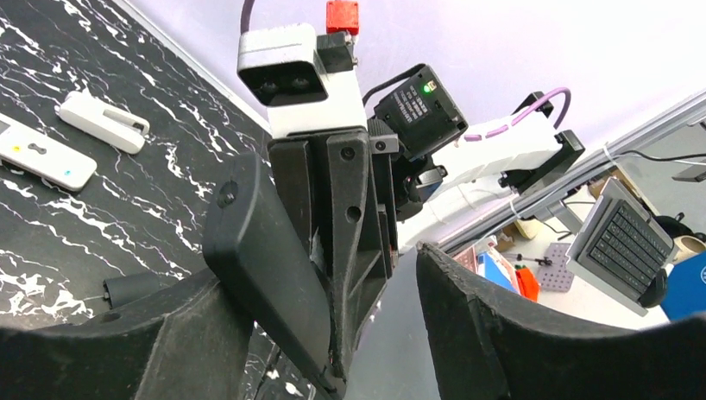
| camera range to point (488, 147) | 409 mm. |
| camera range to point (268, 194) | 106 mm. |
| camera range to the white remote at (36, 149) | 417 mm. |
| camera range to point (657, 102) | 696 mm. |
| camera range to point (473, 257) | 947 mm. |
